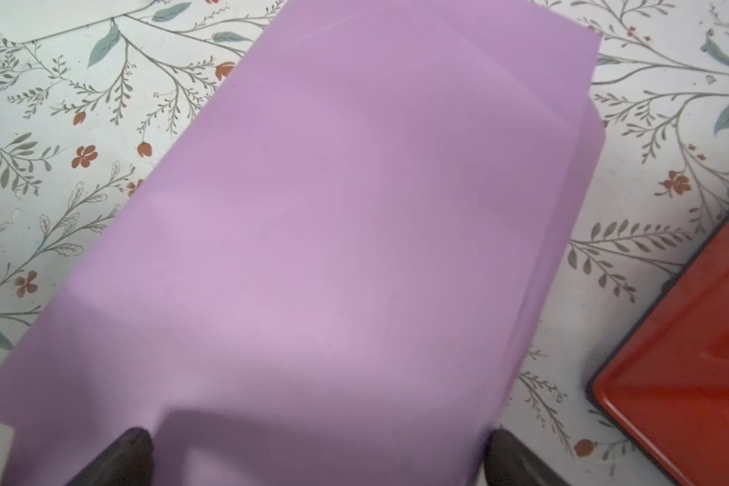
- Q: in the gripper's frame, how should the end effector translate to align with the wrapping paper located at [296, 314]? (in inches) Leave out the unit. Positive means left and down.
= [+0.3, -1.0]
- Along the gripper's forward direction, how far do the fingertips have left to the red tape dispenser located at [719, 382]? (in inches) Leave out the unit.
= 0.8
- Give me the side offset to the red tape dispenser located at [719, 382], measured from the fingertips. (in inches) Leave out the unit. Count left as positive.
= -4.9
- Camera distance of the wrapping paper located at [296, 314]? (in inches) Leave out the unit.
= 4.0
